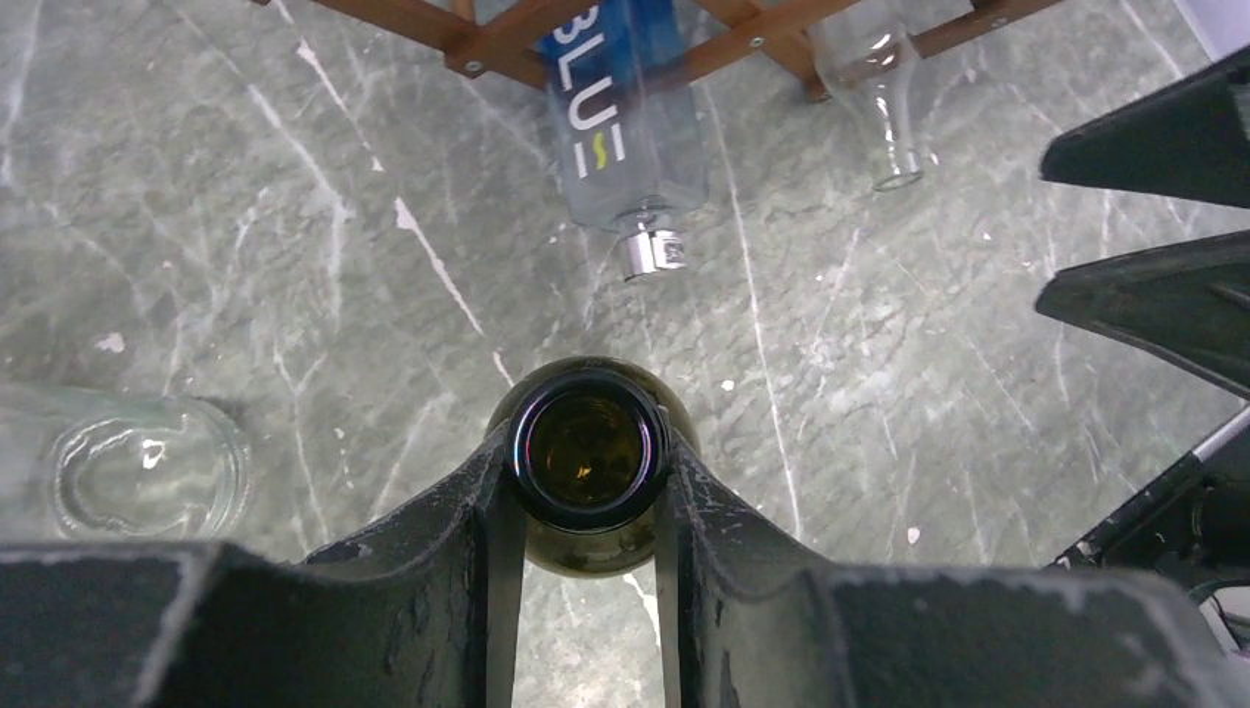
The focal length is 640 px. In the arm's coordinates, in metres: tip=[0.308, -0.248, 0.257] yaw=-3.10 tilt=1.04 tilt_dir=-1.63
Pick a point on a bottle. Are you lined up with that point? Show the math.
Bottle: at (613, 55)
Going straight down, the gripper lands at: (597, 432)
Offset right in the picture ≈ 0.022 m
Offset up in the picture ≈ 0.191 m
Picture right, in the arm's axes = (cos(yaw), sin(yaw)) = (cos(-3.10), sin(-3.10)) = (-0.999, -0.042)
Picture up, in the arm's axes = (-sin(yaw), cos(yaw)) = (0.042, -0.999)
Move = offset right × picture right + offset up × picture up = 0.022 × (-0.999, -0.042) + 0.191 × (0.042, -0.999) = (-0.014, -0.192) m
Target = tip + move = (0.308, -0.248) + (-0.014, -0.192) = (0.294, -0.440) m
Length of the move = √((-0.014)² + (-0.192)²) = 0.193 m
Lined up (within 0.02 m)? 0.193 ≥ 0.02, so no
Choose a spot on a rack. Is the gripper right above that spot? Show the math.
Rack: at (488, 47)
Going straight down, the gripper lands at: (597, 432)
Offset right in the picture ≈ -0.040 m
Offset up in the picture ≈ 0.193 m
Picture right, in the arm's axes = (cos(yaw), sin(yaw)) = (cos(-3.10), sin(-3.10)) = (-0.999, -0.042)
Picture up, in the arm's axes = (-sin(yaw), cos(yaw)) = (0.042, -0.999)
Move = offset right × picture right + offset up × picture up = -0.040 × (-0.999, -0.042) + 0.193 × (0.042, -0.999) = (0.048, -0.191) m
Target = tip + move = (0.308, -0.248) + (0.048, -0.191) = (0.356, -0.439) m
Length of the move = √(0.048² + (-0.191)²) = 0.197 m
Lined up (within 0.02 m)? 0.197 ≥ 0.02, so no
